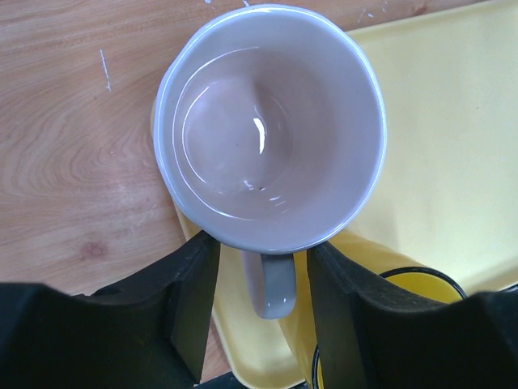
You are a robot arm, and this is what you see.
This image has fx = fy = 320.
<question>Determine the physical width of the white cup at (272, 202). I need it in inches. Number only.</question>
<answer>3.3</answer>
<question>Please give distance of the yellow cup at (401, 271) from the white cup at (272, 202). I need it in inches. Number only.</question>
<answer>2.7</answer>
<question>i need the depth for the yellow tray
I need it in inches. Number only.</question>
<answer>9.6</answer>
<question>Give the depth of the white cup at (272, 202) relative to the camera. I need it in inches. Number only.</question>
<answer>6.2</answer>
